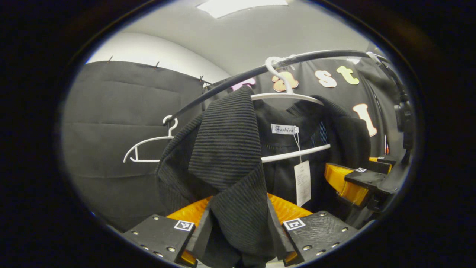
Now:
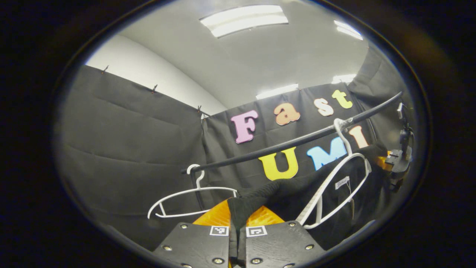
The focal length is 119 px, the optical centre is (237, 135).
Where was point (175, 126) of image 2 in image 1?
[175, 94]
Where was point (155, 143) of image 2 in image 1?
[155, 109]
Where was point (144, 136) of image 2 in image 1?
[146, 103]
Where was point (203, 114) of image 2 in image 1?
[205, 82]
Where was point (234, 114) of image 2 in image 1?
[234, 81]
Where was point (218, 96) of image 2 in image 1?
[226, 67]
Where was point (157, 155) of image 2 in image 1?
[156, 119]
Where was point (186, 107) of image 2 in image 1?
[187, 78]
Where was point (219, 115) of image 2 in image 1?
[220, 83]
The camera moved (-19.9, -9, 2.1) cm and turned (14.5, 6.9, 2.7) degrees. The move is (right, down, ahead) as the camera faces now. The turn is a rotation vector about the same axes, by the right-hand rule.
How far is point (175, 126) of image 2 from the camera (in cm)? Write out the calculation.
In image 1: (175, 94)
Lens distortion: too large to triangulate
Depth by eye ≈ 106.9 cm
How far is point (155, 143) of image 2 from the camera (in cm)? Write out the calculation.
In image 1: (155, 109)
Lens distortion: too large to triangulate
Depth by eye ≈ 78.9 cm
